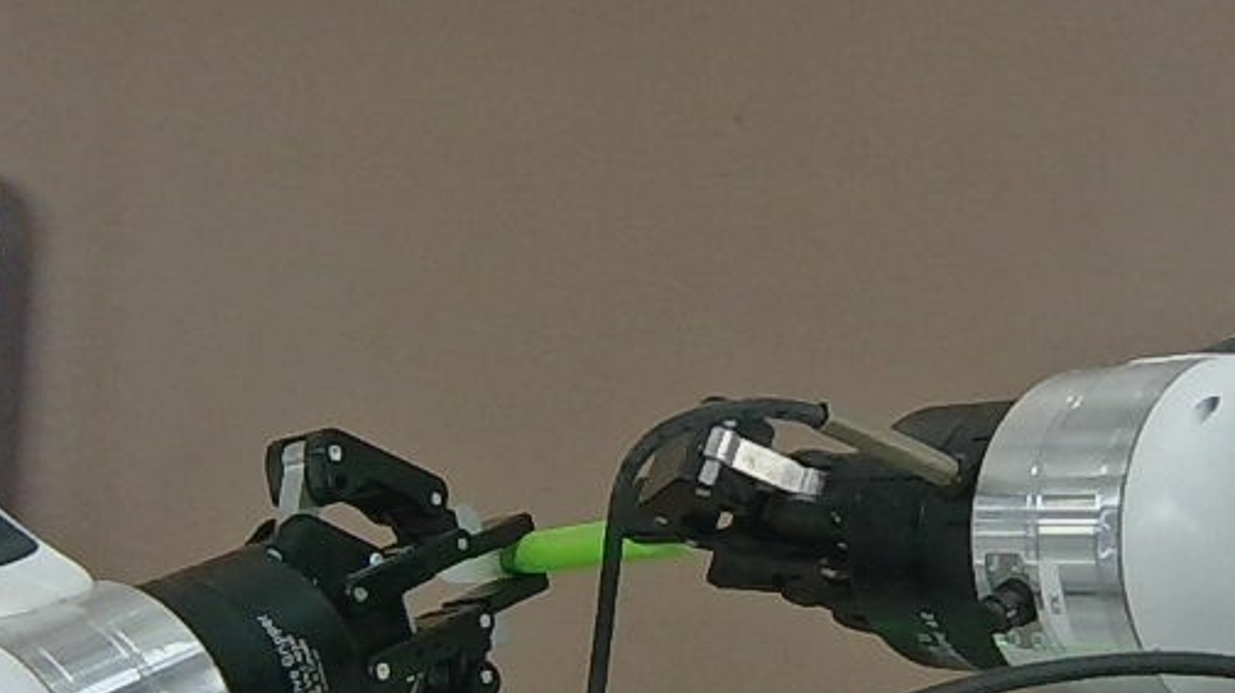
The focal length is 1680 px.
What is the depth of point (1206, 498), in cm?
37.2
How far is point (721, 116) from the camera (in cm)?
90.3
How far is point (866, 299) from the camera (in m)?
0.895
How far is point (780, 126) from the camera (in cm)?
90.7
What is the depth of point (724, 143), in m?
0.904
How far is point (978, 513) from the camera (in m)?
0.421
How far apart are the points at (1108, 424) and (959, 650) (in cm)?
8.8
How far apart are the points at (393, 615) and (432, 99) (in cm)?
42.8
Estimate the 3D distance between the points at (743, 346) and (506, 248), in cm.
13.7
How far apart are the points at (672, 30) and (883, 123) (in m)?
0.126
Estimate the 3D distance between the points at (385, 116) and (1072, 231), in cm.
37.3
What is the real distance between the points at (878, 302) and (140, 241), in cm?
39.4
